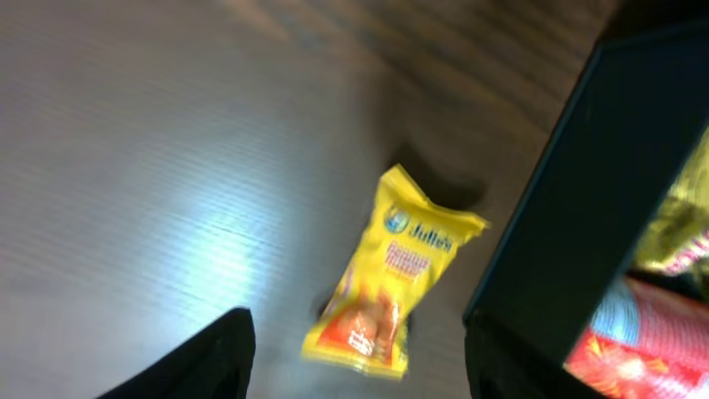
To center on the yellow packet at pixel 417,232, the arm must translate right.
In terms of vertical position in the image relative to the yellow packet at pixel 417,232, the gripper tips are further down.
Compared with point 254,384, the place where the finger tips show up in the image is higher.
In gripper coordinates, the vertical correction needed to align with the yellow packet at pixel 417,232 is 2.5 cm down.
